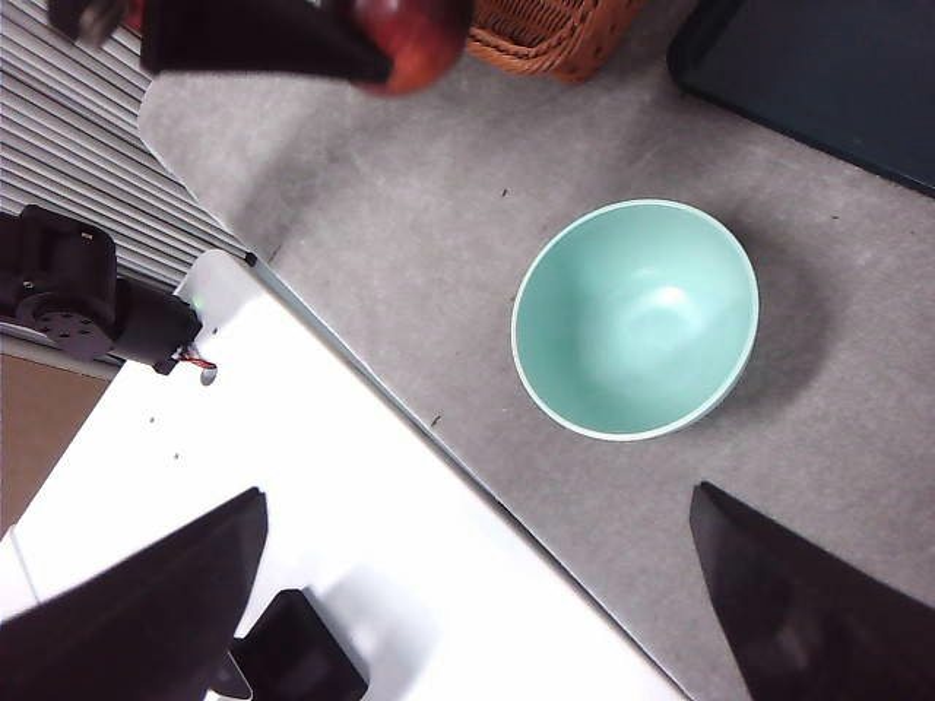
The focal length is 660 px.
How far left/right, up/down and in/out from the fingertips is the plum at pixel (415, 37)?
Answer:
left: 0.021 meters, then up: 0.088 meters, then forward: 0.124 meters
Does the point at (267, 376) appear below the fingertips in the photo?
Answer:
no
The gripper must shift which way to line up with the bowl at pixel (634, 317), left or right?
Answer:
right
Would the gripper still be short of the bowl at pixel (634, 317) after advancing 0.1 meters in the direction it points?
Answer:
yes
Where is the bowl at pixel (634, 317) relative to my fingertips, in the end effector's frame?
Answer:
right: 0.086 meters, then down: 0.044 meters, then forward: 0.243 meters
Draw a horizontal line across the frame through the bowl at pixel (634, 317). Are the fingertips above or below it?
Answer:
below
